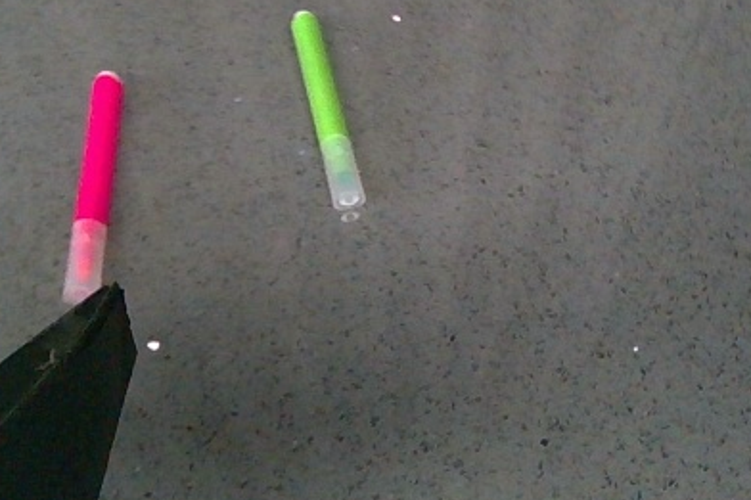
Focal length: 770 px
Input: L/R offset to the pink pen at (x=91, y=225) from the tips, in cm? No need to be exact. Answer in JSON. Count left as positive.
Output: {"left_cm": 14}
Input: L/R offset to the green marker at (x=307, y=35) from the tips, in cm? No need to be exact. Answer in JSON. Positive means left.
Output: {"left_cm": 4}
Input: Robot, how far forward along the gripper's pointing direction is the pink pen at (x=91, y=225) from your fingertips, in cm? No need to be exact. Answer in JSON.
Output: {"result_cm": 20}
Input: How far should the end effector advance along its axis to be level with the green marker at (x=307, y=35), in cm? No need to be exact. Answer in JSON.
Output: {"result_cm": 32}
